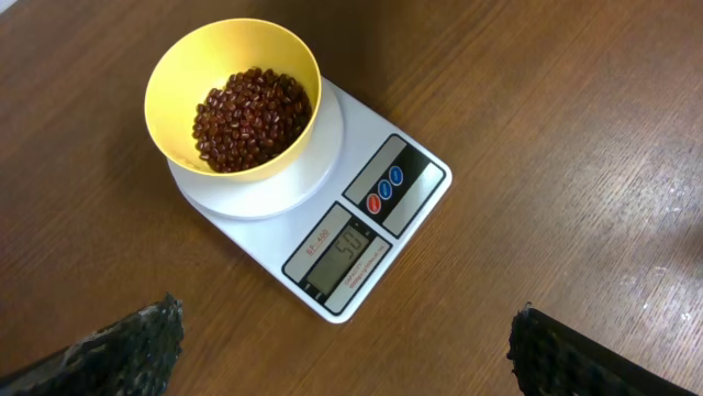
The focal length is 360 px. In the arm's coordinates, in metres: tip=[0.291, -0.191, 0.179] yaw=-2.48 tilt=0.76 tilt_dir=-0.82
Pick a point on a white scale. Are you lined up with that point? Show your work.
White scale: at (323, 220)
Spot straight below the gripper: (370, 315)
Error right in the image ≈ -0.036 m
Error up in the image ≈ 0.070 m
Image right, in the arm's axes = (cos(yaw), sin(yaw)) = (cos(-2.48), sin(-2.48)) = (-0.789, -0.614)
Image up, in the arm's axes = (-sin(yaw), cos(yaw)) = (0.614, -0.789)
Move = error right * image right + error up * image up = -0.036 * (-0.789, -0.614) + 0.070 * (0.614, -0.789) = (0.071, -0.033) m
Goal = tip + move = (0.291, -0.191) + (0.071, -0.033) = (0.362, -0.224) m
Distance to move = sqrt(0.071^2 + (-0.033)^2) = 0.078 m
Lined up (within 0.02 m)? 0.078 >= 0.02, so no
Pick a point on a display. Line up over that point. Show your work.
Display: at (345, 249)
Spot straight below the gripper: (370, 315)
Error right in the image ≈ -0.019 m
Error up in the image ≈ 0.049 m
Image right, in the arm's axes = (cos(yaw), sin(yaw)) = (cos(-2.48), sin(-2.48)) = (-0.789, -0.614)
Image up, in the arm's axes = (-sin(yaw), cos(yaw)) = (0.614, -0.789)
Move = error right * image right + error up * image up = -0.019 * (-0.789, -0.614) + 0.049 * (0.614, -0.789) = (0.045, -0.027) m
Goal = tip + move = (0.291, -0.191) + (0.045, -0.027) = (0.336, -0.218) m
Distance to move = sqrt(0.045^2 + (-0.027)^2) = 0.052 m
Lined up already (within 0.02 m)? 0.052 >= 0.02, so no
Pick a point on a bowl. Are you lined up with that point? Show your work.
Bowl: at (235, 44)
Spot straight below the gripper: (370, 315)
Error right in the image ≈ -0.099 m
Error up in the image ≈ 0.192 m
Image right, in the arm's axes = (cos(yaw), sin(yaw)) = (cos(-2.48), sin(-2.48)) = (-0.789, -0.614)
Image up, in the arm's axes = (-sin(yaw), cos(yaw)) = (0.614, -0.789)
Move = error right * image right + error up * image up = -0.099 * (-0.789, -0.614) + 0.192 * (0.614, -0.789) = (0.196, -0.091) m
Goal = tip + move = (0.291, -0.191) + (0.196, -0.091) = (0.487, -0.282) m
Distance to move = sqrt(0.196^2 + (-0.091)^2) = 0.216 m
Lined up (within 0.02 m)? 0.216 >= 0.02, so no
